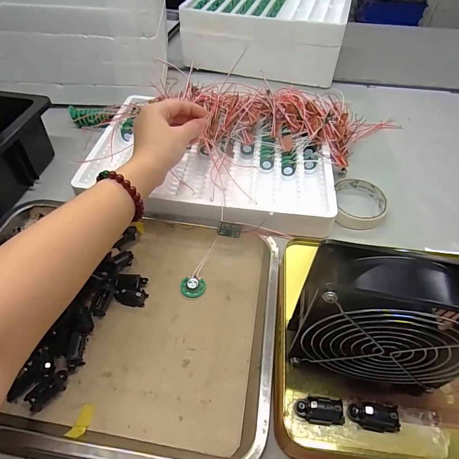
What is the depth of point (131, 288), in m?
0.35
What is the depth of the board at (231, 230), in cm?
37.3
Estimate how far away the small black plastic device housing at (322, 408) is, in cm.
24.8
